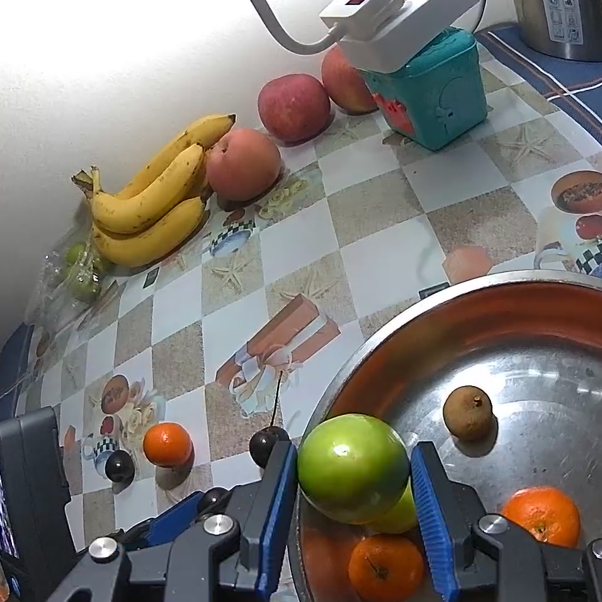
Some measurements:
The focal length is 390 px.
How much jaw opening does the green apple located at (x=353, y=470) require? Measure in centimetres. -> 3.4 cm
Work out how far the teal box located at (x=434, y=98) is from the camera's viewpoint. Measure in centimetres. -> 23.2 cm
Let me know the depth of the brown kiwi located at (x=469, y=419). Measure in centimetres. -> 17.8 cm
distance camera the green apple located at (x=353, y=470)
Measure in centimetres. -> 10.6 cm
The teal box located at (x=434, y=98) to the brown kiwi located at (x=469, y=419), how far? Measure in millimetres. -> 224 mm
